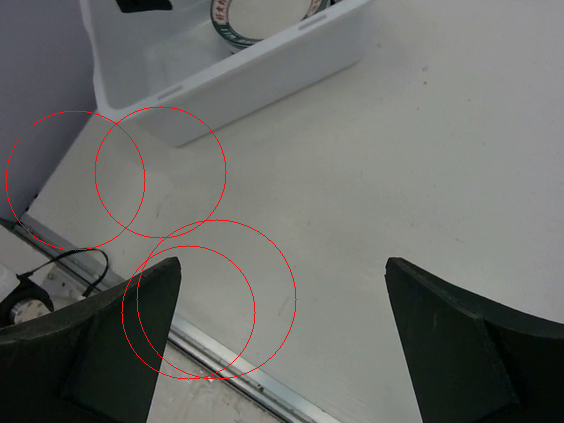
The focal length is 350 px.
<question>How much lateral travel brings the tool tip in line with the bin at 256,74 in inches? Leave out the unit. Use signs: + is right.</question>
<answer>-1.5</answer>
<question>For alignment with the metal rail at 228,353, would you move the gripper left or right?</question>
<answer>left</answer>
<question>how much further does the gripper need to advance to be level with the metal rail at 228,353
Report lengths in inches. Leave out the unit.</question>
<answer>3.6</answer>
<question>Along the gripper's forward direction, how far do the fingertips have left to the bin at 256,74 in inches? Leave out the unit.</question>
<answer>15.2</answer>
